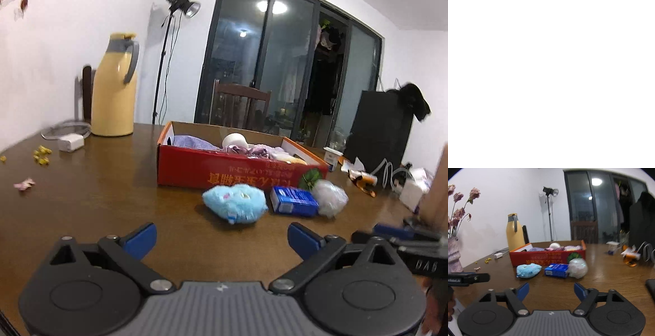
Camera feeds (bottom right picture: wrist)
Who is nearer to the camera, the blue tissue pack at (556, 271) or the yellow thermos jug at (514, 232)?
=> The blue tissue pack
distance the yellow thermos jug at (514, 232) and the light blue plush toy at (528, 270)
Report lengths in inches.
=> 19.1in
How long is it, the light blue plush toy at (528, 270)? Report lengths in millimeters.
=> 87mm
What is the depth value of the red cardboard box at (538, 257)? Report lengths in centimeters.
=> 37.3cm
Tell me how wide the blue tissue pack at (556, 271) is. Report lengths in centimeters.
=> 7.3cm
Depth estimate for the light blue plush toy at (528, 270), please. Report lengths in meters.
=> 0.303m
